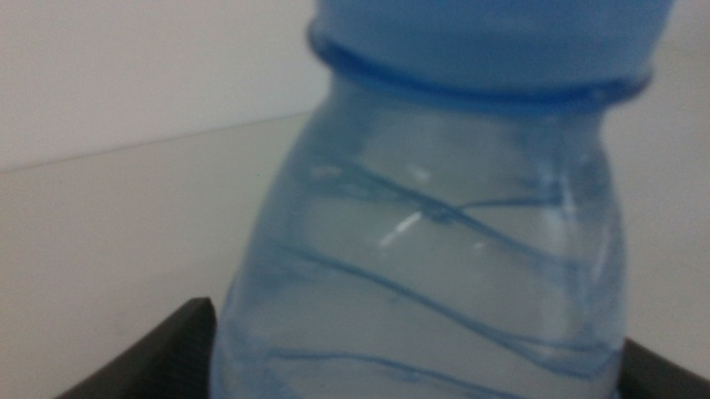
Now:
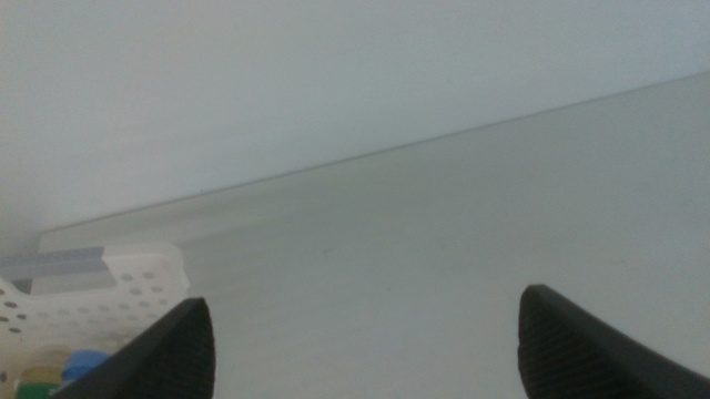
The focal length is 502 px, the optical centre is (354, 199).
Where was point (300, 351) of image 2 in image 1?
out of view
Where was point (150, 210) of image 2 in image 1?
out of view
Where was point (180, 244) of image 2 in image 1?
out of view
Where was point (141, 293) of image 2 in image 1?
out of view
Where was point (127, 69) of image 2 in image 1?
out of view
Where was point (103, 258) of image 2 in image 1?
out of view
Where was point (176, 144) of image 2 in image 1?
out of view
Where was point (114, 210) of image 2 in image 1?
out of view
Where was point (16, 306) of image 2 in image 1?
out of view
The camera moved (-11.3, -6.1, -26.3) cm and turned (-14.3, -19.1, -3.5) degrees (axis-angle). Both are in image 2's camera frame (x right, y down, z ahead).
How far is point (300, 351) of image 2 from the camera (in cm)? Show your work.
In image 1: out of view, so can't triangulate
Depth by eye ≈ 43.4 cm
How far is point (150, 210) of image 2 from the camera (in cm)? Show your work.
In image 1: out of view, so can't triangulate
Depth by eye ≈ 57.2 cm
